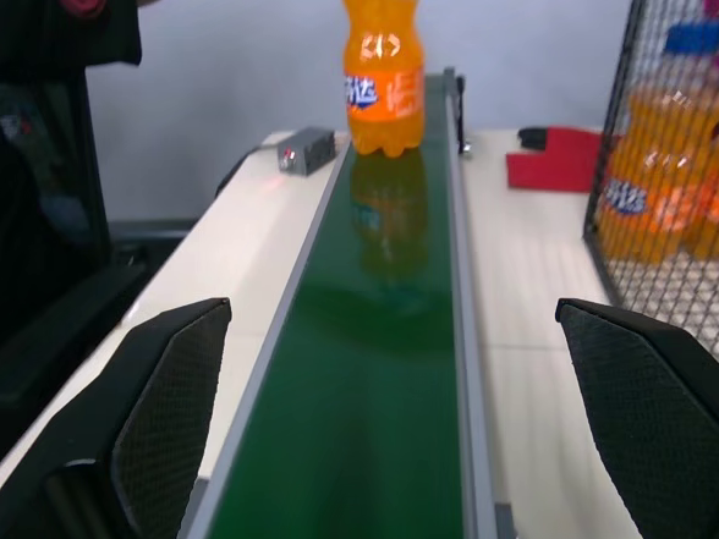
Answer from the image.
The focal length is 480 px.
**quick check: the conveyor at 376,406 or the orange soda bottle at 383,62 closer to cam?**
The conveyor.

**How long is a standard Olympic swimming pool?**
50 metres

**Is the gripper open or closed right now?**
The gripper is open, with its two fingers spread well apart.

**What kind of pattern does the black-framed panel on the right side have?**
It has a mesh pattern of criss-crossing wires.

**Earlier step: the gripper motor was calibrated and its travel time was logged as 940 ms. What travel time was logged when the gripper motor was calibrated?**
The logged travel time was 940 ms.

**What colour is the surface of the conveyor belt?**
Dark green

